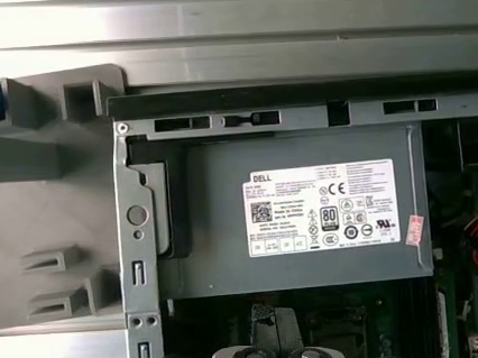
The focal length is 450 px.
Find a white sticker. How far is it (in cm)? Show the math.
Position in the image: (327, 207)
Edges: (246, 215), (396, 200)
Span in the image = sqrt((396 - 246)**2 + (215 - 200)**2) = 151 px
Real span ~ 7.6 cm
Distance = focal length * real span / span in the image = 450 * 7.6 / 151 = 22.6 cm
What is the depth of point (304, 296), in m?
0.359
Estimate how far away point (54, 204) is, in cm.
37.0
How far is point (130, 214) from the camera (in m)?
0.209
